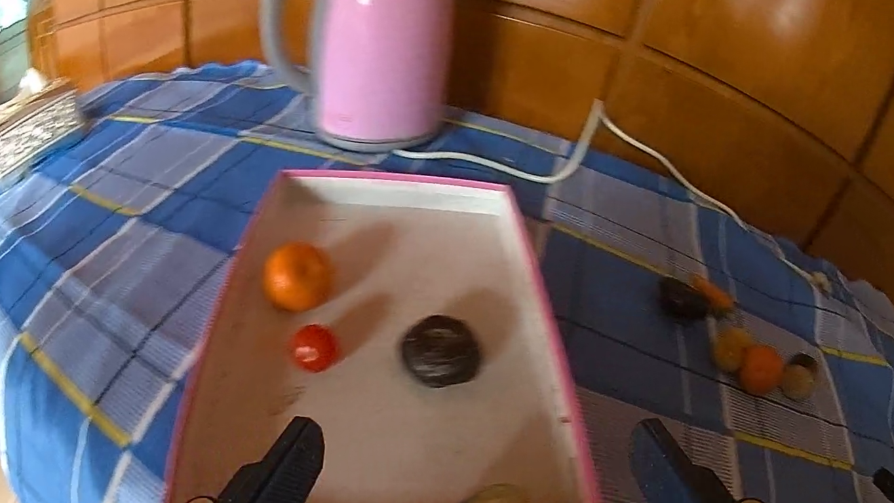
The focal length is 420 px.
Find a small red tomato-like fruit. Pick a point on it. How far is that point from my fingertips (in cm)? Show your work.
Where the fingertips would meet: pixel (474, 412), depth: about 13.1 cm
Small red tomato-like fruit: pixel (314, 348), depth: about 20.2 cm
Forward = object depth - fingertip depth = 20.2 - 13.1 = 7.1 cm
Right of the fingertips: about -8.2 cm
Down from the fingertips: about -1.2 cm
Total distance = sqrt(forward^2 + right^2 + down^2) = sqrt(7.1^2 + (-8.2)^2 + (-1.2)^2) = 10.9 cm
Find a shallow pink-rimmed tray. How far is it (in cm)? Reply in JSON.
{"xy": [507, 305], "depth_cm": 27.6}
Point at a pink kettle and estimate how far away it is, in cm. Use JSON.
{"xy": [384, 34], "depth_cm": 31.5}
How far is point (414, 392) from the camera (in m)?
0.219
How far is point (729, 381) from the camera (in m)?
0.284
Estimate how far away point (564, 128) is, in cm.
51.8
